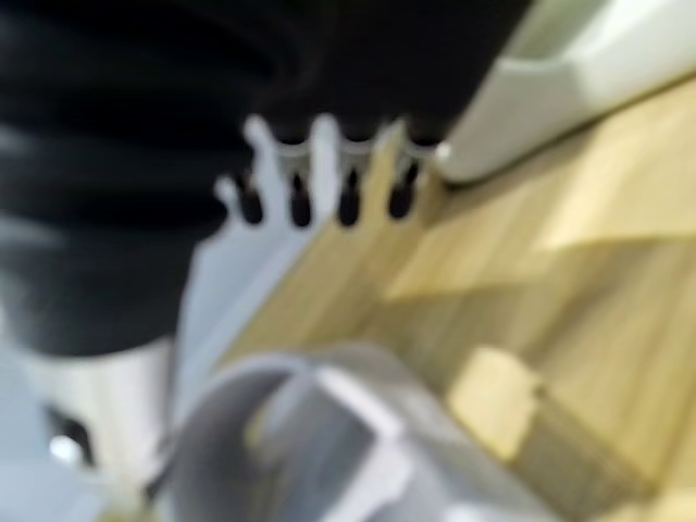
Assess if pixel column 368, row 108 is at a larger distance from the camera than pixel column 84, row 454. No.
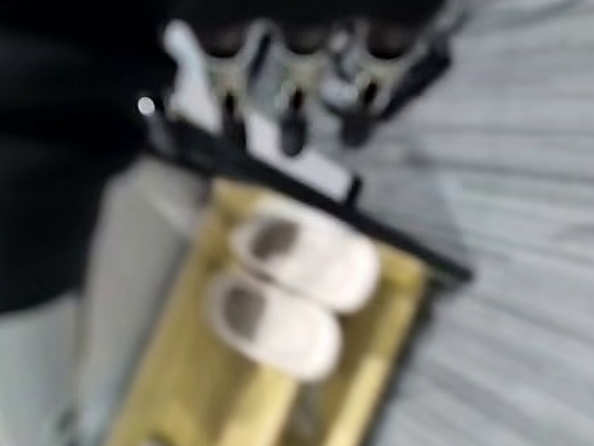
Assess if pixel column 461, row 7 is at a larger distance from the camera than pixel column 549, row 321. Yes.
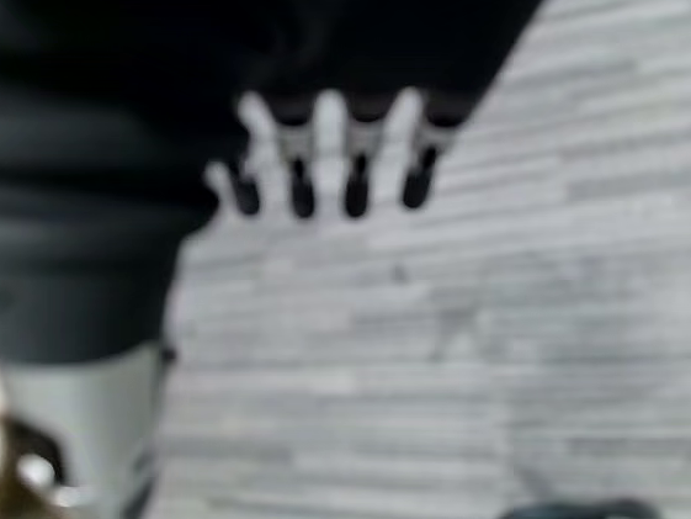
Assess if pixel column 676, row 414 is at a larger distance from the camera than pixel column 179, row 250. Yes.
